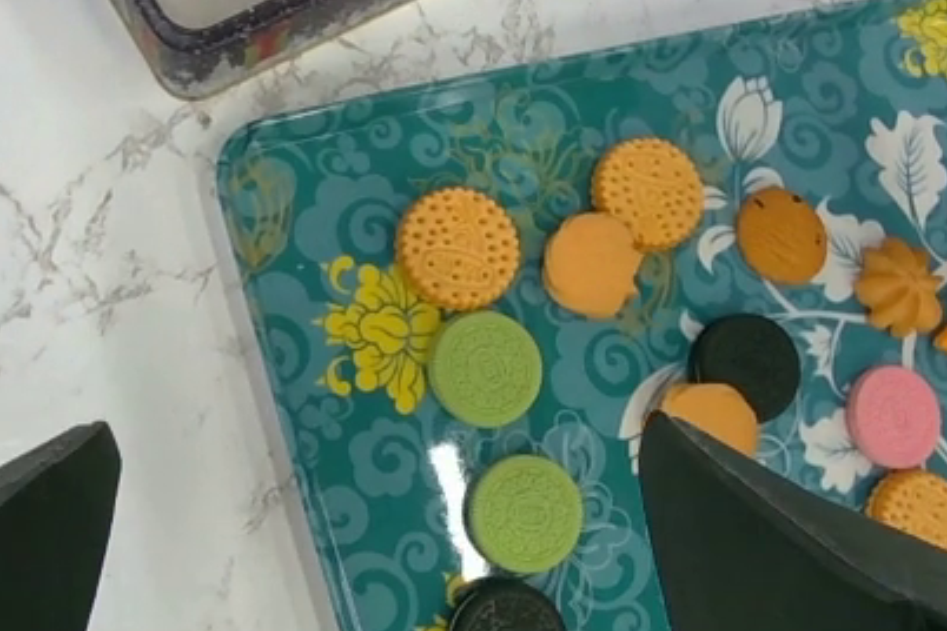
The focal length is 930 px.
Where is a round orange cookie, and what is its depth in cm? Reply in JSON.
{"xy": [455, 238], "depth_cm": 35.5}
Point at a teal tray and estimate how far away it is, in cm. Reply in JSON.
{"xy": [865, 104], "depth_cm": 42.2}
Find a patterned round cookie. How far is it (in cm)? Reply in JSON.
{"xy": [917, 502], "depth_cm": 38.4}
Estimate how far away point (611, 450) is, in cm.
36.8
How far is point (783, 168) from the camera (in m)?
0.407
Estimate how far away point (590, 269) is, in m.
0.361
